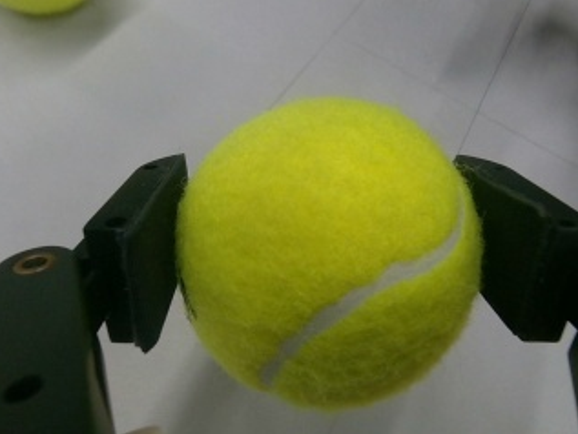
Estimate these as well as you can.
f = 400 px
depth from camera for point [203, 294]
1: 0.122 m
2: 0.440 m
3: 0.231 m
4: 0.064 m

4

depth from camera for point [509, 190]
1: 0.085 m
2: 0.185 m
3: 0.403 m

1

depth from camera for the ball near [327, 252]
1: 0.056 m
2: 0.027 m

1

